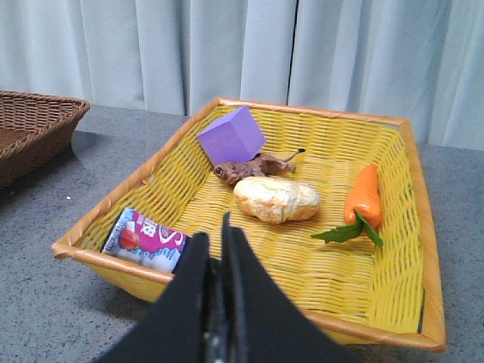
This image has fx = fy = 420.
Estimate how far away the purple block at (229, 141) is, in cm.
57.2
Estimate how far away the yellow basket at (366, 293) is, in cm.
37.6
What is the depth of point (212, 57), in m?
0.771
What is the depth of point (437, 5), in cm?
63.8
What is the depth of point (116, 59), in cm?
82.2
